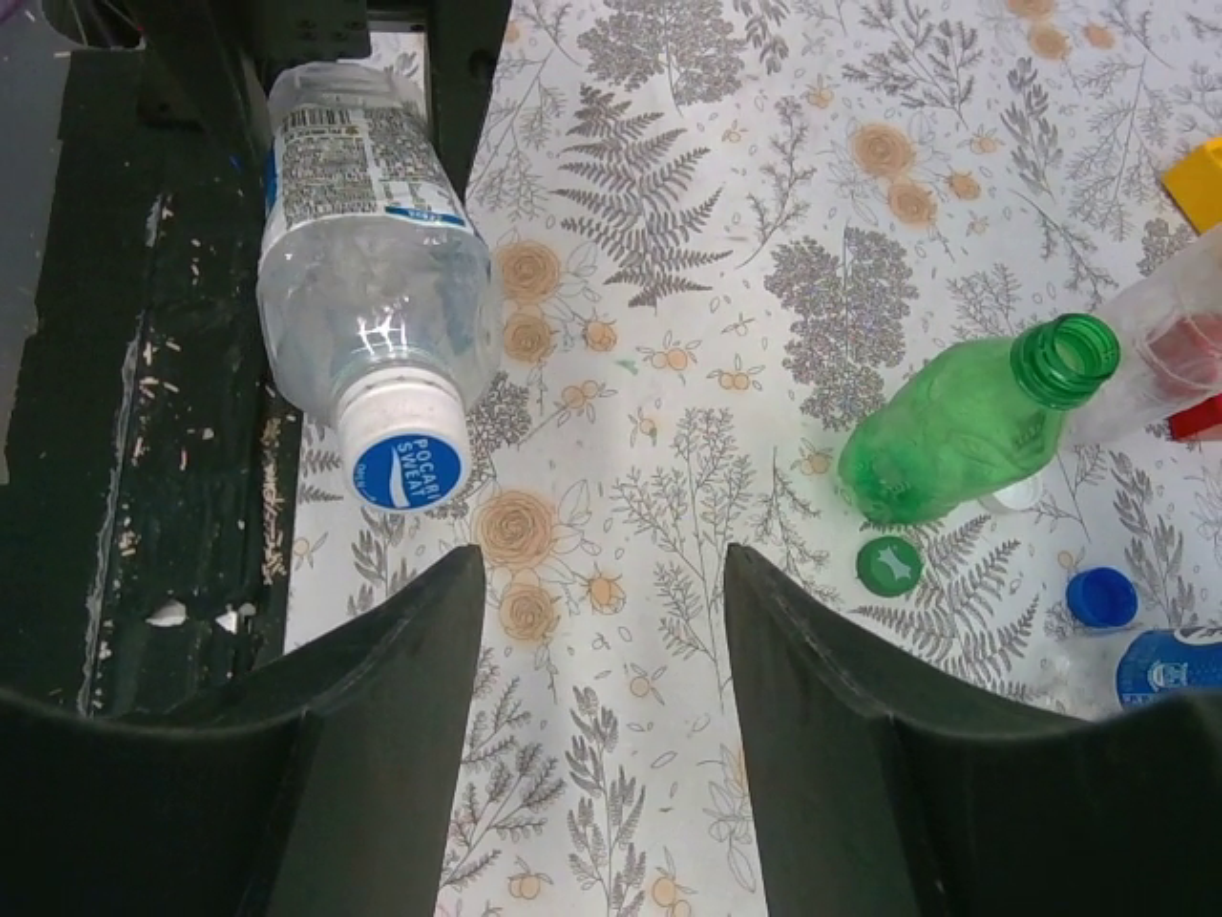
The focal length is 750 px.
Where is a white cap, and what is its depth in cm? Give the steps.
Position in the image: (401, 419)
Edges: (392, 369), (414, 511)
Apparent size = √((414 - 392)² + (511 - 369)²) = 144 px
Physical size ≈ 3.4 cm
Depth = focal length · physical size / apparent size = 750 · 3.4 / 144 = 17.7 cm
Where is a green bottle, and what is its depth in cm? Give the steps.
Position in the image: (974, 421)
Edges: (950, 349), (1012, 482)
Apparent size = √((1012 - 950)² + (482 - 349)²) = 147 px
Physical size ≈ 5.9 cm
Depth = focal length · physical size / apparent size = 750 · 5.9 / 147 = 30.1 cm
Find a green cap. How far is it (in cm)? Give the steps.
Position in the image: (888, 564)
Edges: (867, 543), (910, 587)
Apparent size = √((910 - 867)² + (587 - 543)²) = 62 px
Physical size ≈ 2.9 cm
Depth = focal length · physical size / apparent size = 750 · 2.9 / 62 = 35.1 cm
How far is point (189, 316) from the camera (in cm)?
40.0
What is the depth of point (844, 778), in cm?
7.2
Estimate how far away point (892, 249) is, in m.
0.443
